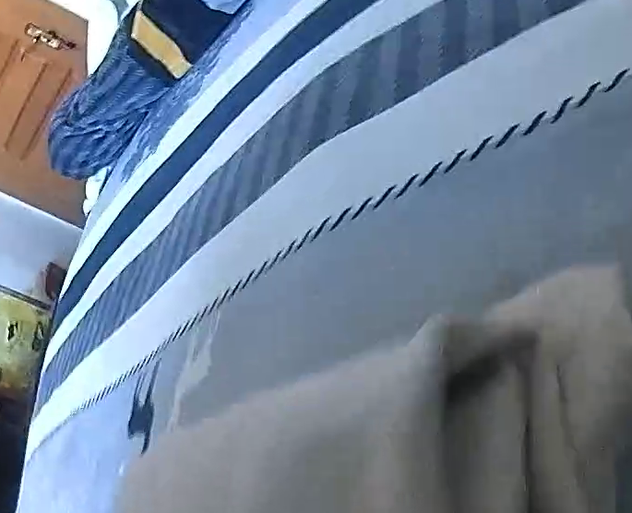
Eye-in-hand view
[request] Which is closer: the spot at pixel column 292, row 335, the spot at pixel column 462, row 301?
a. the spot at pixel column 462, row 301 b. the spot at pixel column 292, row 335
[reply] a.
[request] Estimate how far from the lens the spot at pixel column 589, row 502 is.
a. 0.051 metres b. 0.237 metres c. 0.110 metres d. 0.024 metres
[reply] c.
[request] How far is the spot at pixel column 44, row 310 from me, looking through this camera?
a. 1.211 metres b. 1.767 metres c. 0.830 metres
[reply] b.
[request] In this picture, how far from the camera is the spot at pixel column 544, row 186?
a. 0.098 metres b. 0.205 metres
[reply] b.
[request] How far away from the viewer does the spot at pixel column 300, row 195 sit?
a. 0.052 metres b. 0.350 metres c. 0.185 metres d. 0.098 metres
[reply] b.
